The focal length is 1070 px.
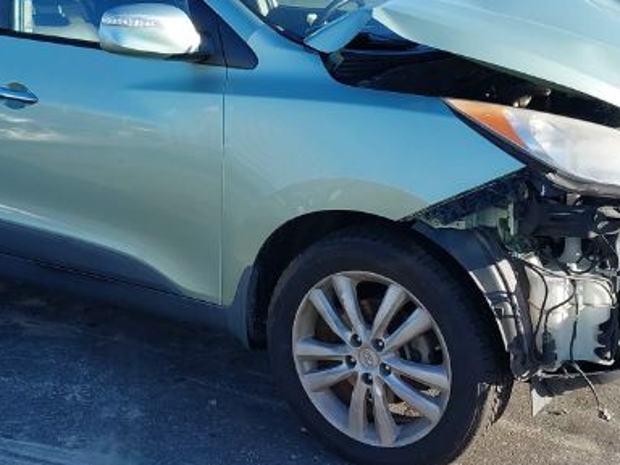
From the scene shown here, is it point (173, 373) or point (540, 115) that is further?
point (173, 373)

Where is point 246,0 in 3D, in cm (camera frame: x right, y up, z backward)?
(-23, 83, -379)

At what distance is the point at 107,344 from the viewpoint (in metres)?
4.73

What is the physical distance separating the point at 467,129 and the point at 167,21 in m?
1.11

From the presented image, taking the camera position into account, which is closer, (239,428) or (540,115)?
(540,115)

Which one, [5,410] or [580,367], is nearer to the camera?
[580,367]

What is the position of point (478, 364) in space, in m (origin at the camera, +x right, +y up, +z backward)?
(0.52, -0.40, -3.31)

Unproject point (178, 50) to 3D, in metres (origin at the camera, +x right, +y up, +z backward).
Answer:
(-0.45, 0.62, -3.60)

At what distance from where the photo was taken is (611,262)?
3.33 metres

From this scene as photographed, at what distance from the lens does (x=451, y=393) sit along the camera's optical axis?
3387 millimetres

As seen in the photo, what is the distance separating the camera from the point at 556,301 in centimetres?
326

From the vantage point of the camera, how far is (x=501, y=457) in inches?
149

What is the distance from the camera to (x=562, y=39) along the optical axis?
3408mm

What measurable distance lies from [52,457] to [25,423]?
31 centimetres

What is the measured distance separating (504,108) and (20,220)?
81.7 inches

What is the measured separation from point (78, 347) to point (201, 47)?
5.44ft

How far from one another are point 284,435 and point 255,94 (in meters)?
1.26

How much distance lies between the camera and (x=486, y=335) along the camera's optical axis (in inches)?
130

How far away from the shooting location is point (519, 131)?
3136mm

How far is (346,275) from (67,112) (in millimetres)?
1308

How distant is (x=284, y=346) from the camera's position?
369cm
